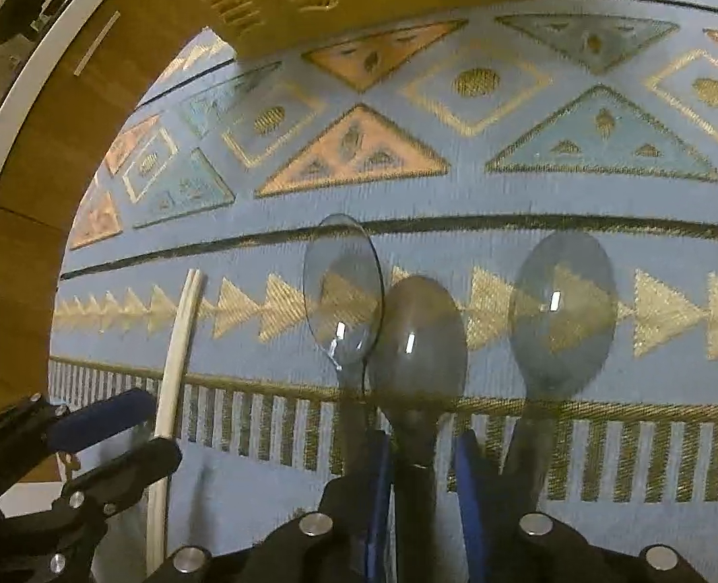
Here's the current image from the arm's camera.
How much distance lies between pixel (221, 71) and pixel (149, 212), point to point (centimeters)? approximately 10.1 centimetres
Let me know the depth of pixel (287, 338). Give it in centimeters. approximately 15.9 centimetres
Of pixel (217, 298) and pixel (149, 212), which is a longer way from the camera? pixel (149, 212)
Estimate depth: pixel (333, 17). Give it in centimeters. approximately 18.7 centimetres
